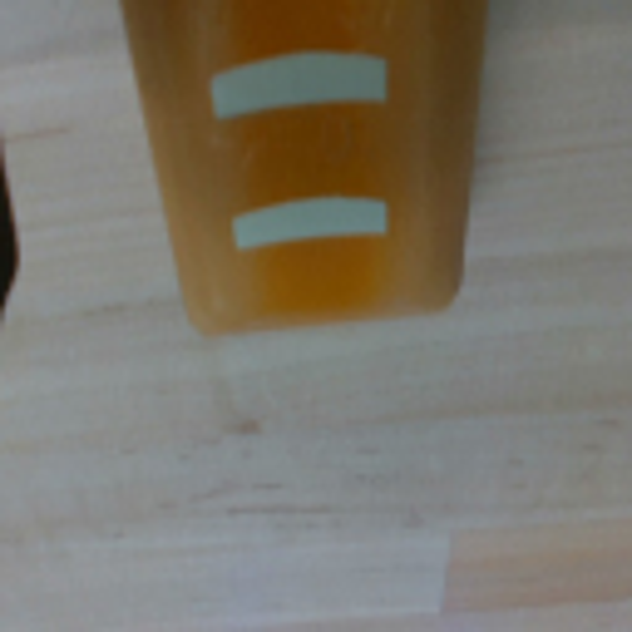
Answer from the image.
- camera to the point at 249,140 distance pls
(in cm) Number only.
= 7.5
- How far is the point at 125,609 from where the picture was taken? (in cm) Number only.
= 18.9
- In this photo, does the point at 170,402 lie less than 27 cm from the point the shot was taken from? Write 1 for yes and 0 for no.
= 1
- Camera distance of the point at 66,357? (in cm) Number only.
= 13.2
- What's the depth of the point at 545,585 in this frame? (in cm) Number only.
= 18.9
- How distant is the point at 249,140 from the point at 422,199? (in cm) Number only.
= 2.5
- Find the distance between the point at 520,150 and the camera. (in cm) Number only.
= 10.9
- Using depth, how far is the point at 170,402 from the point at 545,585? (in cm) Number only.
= 12.4
